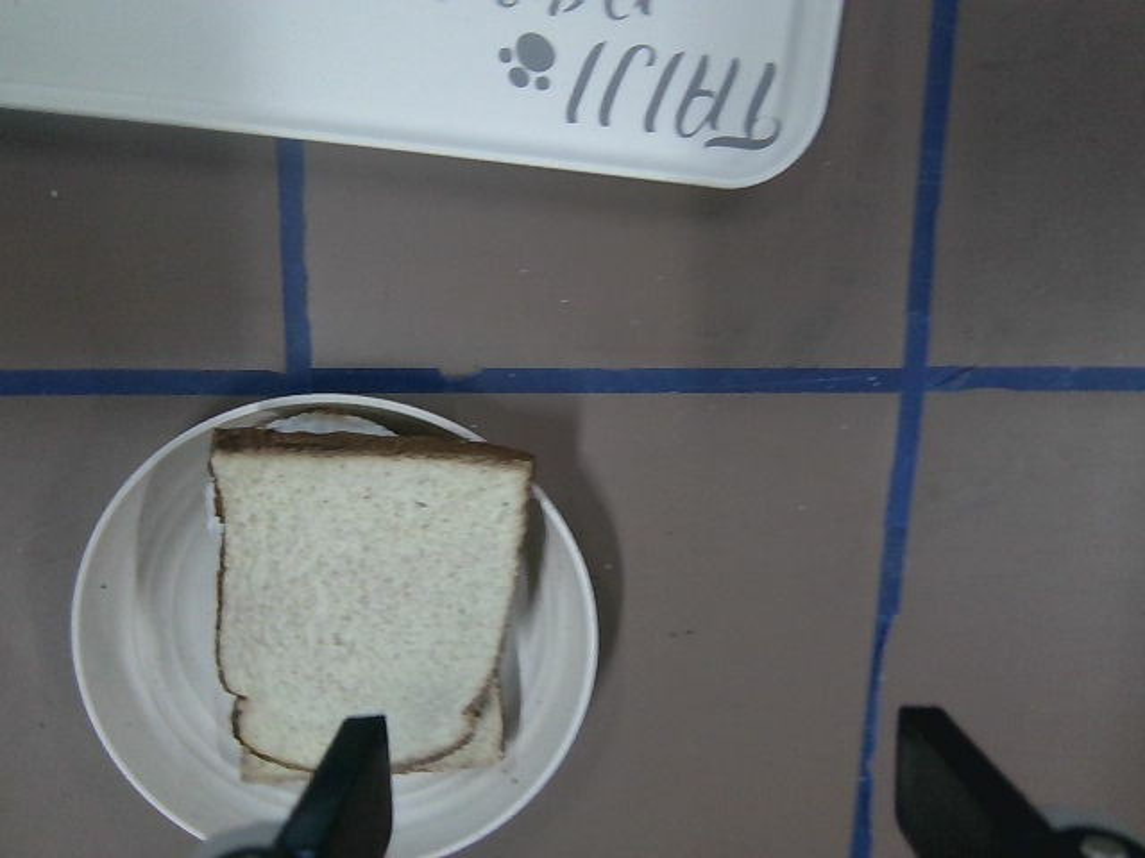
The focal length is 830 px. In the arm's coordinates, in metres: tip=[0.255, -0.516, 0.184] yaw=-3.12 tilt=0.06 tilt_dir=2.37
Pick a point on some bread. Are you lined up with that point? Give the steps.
Bread: at (371, 549)
Going straight down, the gripper lands at: (589, 511)
Error right in the image ≈ -0.081 m
Error up in the image ≈ -0.002 m
Image right, in the arm's axes = (cos(yaw), sin(yaw)) = (cos(-3.12), sin(-3.12)) = (-1.000, -0.022)
Image up, in the arm's axes = (-sin(yaw), cos(yaw)) = (0.022, -1.000)
Move = error right * image right + error up * image up = -0.081 * (-1.000, -0.022) + (-0.002) * (0.022, -1.000) = (0.081, 0.004) m
New position = tip + move = (0.255, -0.516) + (0.081, 0.004) = (0.336, -0.512) m
Distance to move = sqrt(0.081^2 + 0.004^2) = 0.081 m
Lined up (within 0.02 m)? 0.081 >= 0.02, so no
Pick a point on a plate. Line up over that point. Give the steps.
Plate: at (156, 701)
Going straight down, the gripper lands at: (589, 511)
Error right in the image ≈ -0.178 m
Error up in the image ≈ -0.073 m
Image right, in the arm's axes = (cos(yaw), sin(yaw)) = (cos(-3.12), sin(-3.12)) = (-1.000, -0.022)
Image up, in the arm's axes = (-sin(yaw), cos(yaw)) = (0.022, -1.000)
Move = error right * image right + error up * image up = -0.178 * (-1.000, -0.022) + (-0.073) * (0.022, -1.000) = (0.176, 0.077) m
New position = tip + move = (0.255, -0.516) + (0.176, 0.077) = (0.431, -0.439) m
Distance to move = sqrt(0.176^2 + 0.077^2) = 0.192 m
Already lined up (within 0.02 m)? 0.192 >= 0.02, so no
